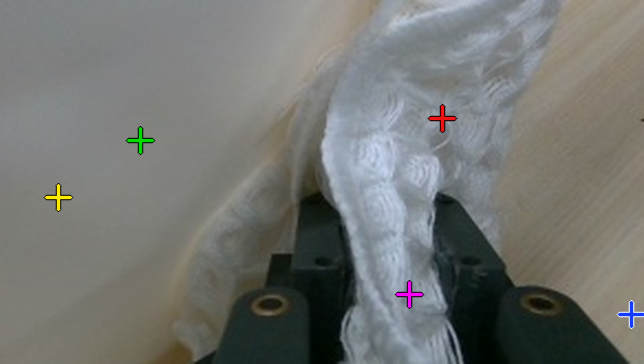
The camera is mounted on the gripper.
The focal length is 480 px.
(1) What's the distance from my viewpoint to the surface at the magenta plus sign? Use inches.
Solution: 3.1 inches.
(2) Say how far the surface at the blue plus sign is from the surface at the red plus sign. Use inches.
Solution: 3.5 inches.
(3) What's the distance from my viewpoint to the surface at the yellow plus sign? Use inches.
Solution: 7.5 inches.
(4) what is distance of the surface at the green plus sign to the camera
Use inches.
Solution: 8.0 inches.
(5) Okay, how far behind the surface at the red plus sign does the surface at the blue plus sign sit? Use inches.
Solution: 1.2 inches.
